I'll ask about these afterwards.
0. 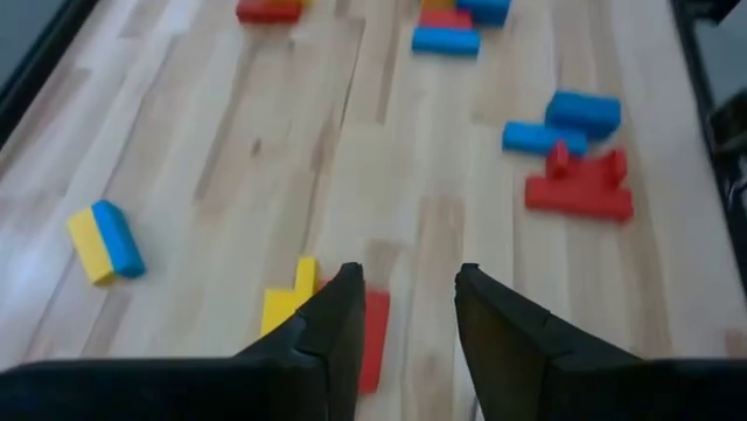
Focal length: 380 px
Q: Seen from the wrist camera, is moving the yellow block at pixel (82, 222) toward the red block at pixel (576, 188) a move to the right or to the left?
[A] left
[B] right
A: B
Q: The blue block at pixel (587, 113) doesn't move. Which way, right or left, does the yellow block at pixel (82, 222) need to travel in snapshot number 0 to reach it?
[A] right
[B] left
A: A
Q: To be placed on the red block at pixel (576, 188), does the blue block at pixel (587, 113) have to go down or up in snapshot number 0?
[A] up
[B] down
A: B
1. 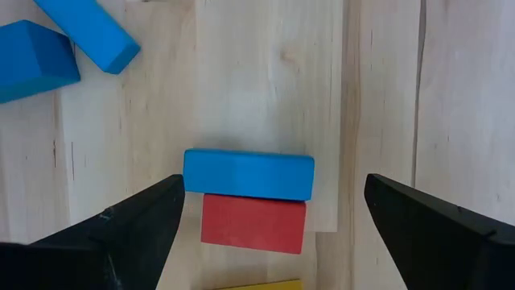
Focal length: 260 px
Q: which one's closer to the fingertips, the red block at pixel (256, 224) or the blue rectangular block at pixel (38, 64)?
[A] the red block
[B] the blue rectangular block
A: A
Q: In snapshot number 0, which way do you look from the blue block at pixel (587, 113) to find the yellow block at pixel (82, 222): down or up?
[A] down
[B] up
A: A
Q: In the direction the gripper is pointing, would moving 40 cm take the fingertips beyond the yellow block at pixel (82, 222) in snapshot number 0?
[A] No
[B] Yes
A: B
